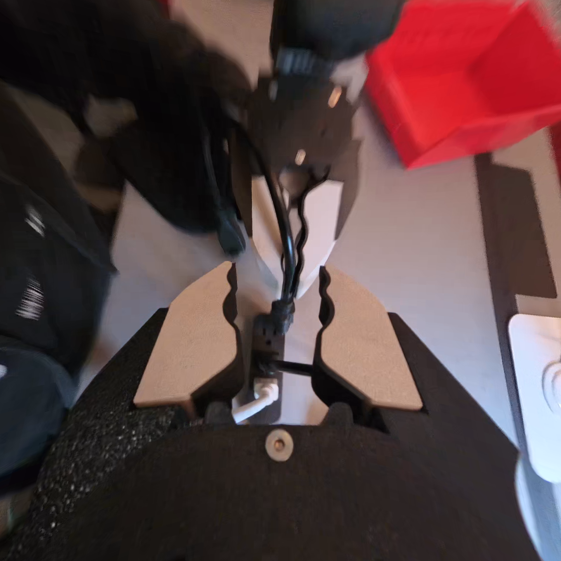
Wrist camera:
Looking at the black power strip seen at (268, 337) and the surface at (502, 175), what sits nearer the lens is the black power strip seen at (268, 337).
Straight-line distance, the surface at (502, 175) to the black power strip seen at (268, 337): 532 mm.
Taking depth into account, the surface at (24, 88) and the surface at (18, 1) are 82 mm apart.
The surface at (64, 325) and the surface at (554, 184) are 822 mm apart.
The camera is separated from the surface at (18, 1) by 193 mm.
